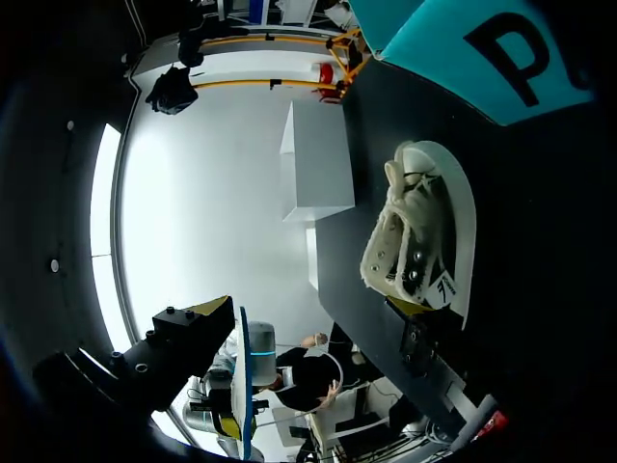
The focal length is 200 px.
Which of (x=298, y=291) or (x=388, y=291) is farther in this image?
(x=298, y=291)

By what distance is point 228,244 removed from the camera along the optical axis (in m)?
1.563

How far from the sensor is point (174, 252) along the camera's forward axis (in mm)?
1452

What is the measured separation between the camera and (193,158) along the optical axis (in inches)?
57.80

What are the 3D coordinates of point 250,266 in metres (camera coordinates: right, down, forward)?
(-0.493, 0.312, 1.615)

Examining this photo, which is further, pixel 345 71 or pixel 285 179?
pixel 345 71

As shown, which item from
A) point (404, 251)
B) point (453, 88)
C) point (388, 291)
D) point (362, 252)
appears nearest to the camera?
point (453, 88)

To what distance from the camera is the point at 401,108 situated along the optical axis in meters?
0.263

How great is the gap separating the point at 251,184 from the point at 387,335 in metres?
1.520

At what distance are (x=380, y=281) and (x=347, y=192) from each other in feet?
0.941

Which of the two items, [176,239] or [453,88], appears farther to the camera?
[176,239]

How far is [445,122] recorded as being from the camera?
0.186 meters

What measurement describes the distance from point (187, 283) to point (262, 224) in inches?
33.53

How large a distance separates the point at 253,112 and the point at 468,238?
6.224 ft

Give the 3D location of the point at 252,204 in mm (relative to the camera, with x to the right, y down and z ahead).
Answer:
(-470, -194, 1605)

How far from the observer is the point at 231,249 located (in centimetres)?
157.2

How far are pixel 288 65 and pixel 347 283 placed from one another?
2.182m

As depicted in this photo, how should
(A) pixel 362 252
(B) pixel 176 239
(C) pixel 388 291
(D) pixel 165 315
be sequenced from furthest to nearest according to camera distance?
(B) pixel 176 239
(A) pixel 362 252
(C) pixel 388 291
(D) pixel 165 315

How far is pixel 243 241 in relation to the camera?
5.232 ft

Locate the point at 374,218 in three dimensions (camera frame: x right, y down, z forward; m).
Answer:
(0.128, -0.021, 0.391)

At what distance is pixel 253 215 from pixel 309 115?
1.249m

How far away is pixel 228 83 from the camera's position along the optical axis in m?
1.069

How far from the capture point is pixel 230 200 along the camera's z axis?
1.562m
